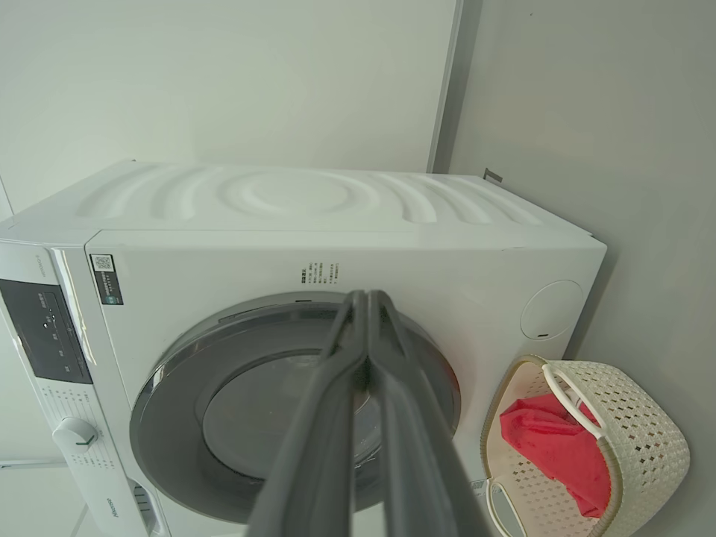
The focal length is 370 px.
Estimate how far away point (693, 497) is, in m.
0.38
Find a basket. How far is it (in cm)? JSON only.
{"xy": [641, 441], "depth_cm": 38.9}
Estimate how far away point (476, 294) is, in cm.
47.5
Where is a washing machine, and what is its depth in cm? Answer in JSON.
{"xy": [173, 273], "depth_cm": 41.5}
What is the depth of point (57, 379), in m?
0.45
